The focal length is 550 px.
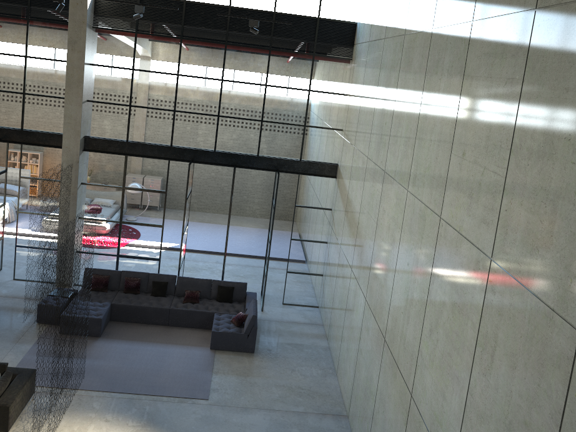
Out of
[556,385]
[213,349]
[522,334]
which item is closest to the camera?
[556,385]

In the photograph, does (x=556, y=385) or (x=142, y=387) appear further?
(x=142, y=387)

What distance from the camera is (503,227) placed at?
5.00 metres

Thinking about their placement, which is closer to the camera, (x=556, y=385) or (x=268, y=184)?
(x=556, y=385)

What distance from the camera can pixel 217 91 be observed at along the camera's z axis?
13162 millimetres

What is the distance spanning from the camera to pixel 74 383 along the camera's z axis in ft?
32.3

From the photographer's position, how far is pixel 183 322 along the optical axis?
1285 centimetres

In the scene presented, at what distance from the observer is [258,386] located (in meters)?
11.1

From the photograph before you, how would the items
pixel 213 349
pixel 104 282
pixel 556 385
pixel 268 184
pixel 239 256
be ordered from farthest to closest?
pixel 268 184 > pixel 239 256 > pixel 104 282 > pixel 213 349 > pixel 556 385

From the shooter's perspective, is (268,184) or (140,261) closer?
(140,261)

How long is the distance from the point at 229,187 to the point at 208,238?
11.9ft

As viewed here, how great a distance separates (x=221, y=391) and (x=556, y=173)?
26.8 ft

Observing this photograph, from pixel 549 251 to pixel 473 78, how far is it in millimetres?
2362

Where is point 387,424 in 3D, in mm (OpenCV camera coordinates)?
(1378, 2854, 8055)

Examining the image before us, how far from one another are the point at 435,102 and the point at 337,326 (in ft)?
21.3

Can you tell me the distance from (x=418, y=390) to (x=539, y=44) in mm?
4278

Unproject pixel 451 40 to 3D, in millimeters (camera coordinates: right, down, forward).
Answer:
(2024, -2154, 6548)

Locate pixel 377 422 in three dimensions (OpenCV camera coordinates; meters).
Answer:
(1.32, 3.00, 8.55)

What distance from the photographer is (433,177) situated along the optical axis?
6.89m

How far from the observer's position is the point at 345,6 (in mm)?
12791

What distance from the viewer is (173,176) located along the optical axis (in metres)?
21.6

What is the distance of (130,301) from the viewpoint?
12.8 m

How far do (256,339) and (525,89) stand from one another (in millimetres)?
9380
